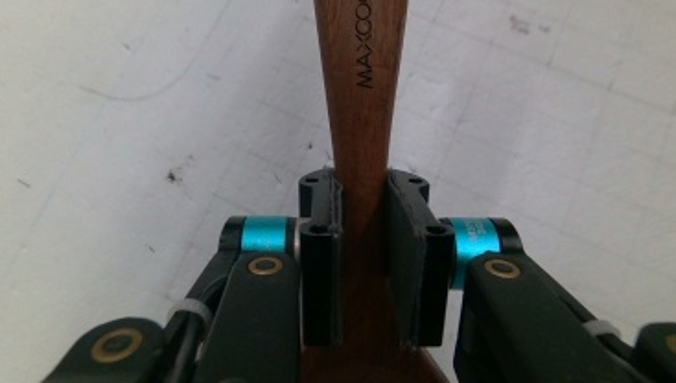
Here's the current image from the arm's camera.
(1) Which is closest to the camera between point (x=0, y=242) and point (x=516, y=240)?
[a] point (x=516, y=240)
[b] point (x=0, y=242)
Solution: [a] point (x=516, y=240)
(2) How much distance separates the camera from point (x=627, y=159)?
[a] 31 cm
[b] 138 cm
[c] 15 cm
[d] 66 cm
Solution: [c] 15 cm
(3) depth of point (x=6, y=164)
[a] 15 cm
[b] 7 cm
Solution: [a] 15 cm
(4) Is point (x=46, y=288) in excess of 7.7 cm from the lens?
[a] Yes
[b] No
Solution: [a] Yes
